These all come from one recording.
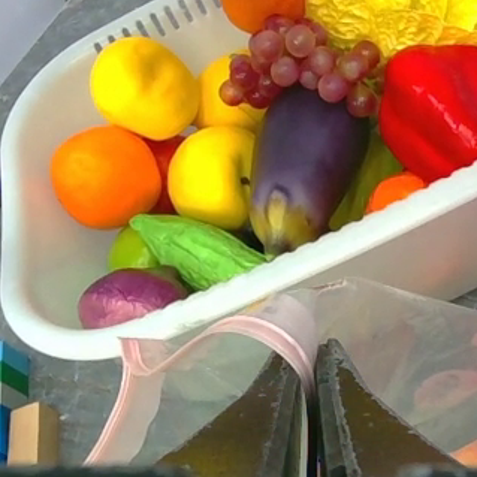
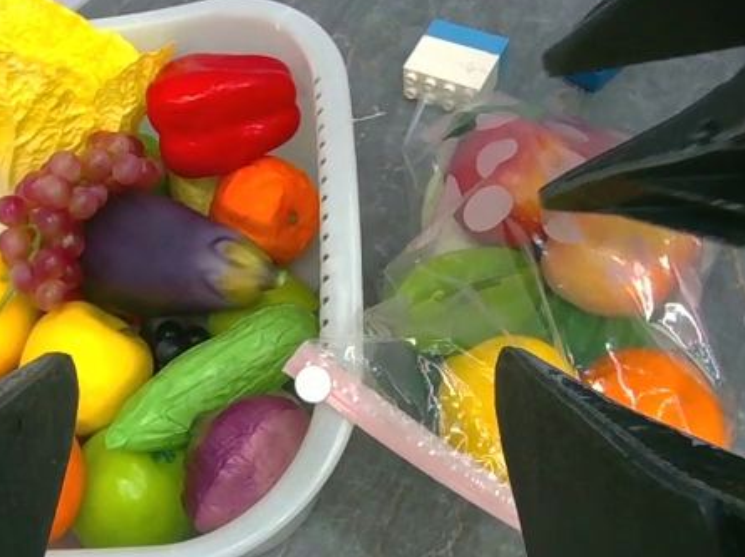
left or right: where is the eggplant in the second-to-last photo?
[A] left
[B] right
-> [B] right
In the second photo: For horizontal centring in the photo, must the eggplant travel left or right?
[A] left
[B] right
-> [B] right
